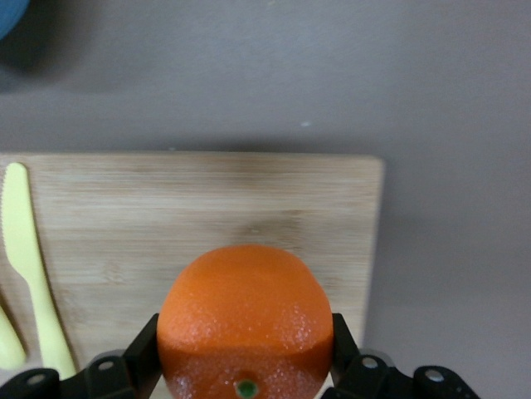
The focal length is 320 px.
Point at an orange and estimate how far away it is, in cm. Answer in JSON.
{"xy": [246, 332], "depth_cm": 11.6}
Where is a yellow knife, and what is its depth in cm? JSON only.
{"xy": [19, 230], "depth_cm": 20.7}
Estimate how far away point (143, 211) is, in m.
0.207
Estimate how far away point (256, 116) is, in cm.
20.5
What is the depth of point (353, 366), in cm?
10.8
